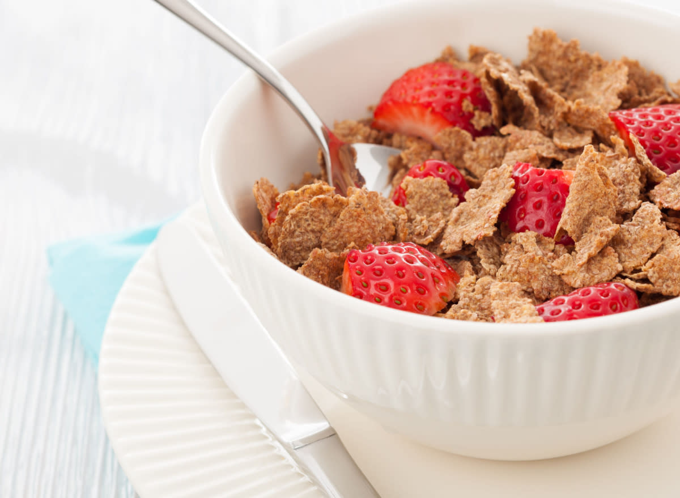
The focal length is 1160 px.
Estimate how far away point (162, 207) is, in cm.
54.0
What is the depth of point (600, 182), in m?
0.32
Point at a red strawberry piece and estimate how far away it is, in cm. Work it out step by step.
Pixel: (400, 277)
Opposite edges: (344, 268), (454, 287)
Apparent span = sqrt((454 - 344)^2 + (287 - 268)^2) = 112 px
Actual span: about 3.0 cm
Depth = focal length * actual span / apparent span = 1160 * 3.0 / 112 = 31.1 cm
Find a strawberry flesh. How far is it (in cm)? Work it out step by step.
Pixel: (431, 102)
Opposite edges: (374, 111), (485, 95)
Apparent span = sqrt((485 - 374)^2 + (111 - 95)^2) = 112 px
Actual span: about 3.7 cm
Depth = focal length * actual span / apparent span = 1160 * 3.7 / 112 = 38.3 cm
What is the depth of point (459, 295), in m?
0.31
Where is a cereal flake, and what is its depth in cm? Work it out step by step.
Pixel: (587, 196)
Opposite edges: (574, 240), (598, 153)
Apparent span = sqrt((598 - 574)^2 + (240 - 153)^2) = 90 px
Actual span: about 2.5 cm
Depth = focal length * actual span / apparent span = 1160 * 2.5 / 90 = 32.2 cm
